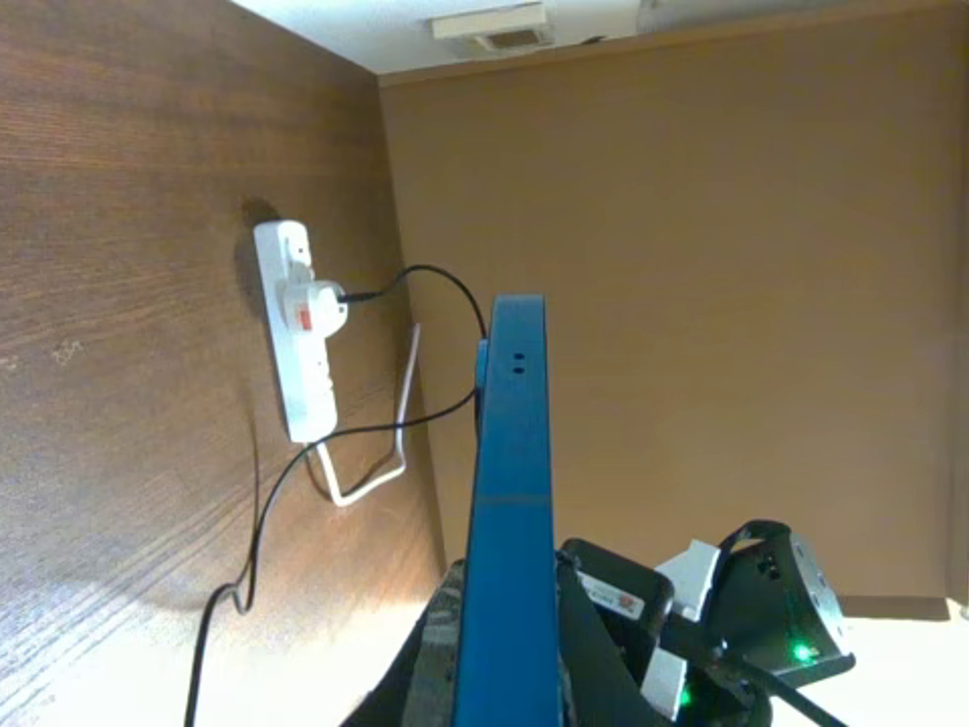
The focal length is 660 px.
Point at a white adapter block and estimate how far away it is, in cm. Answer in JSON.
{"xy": [307, 314], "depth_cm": 57.2}
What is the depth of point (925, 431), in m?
0.897
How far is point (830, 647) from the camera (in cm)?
28.0
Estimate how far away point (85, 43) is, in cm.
40.4
